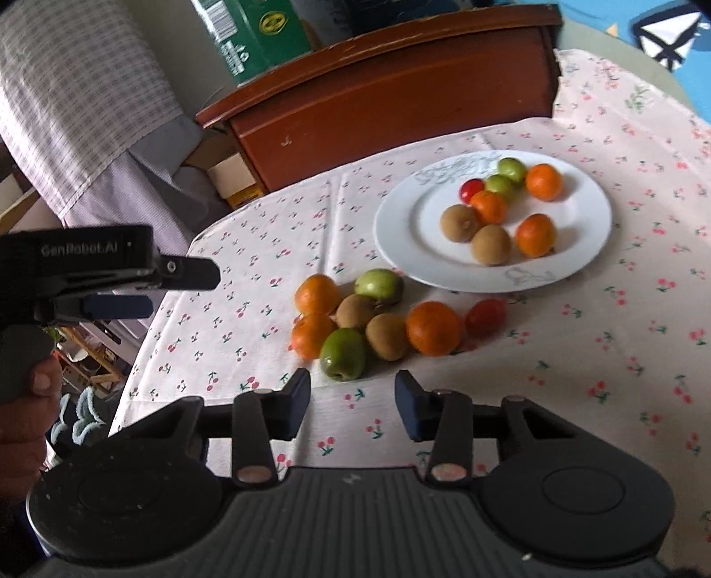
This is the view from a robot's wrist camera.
From the camera's viewpoint, the farther of the red fruit @ (485, 317) and the white plate @ (400, 231) is the white plate.
In this photo, of the surface at (476, 415) and the surface at (484, 129), the one closer to the camera is the surface at (476, 415).
The camera's distance to the surface at (224, 121) comes out to 375 millimetres.
The picture puts the surface at (244, 222) at a depth of 446 millimetres.
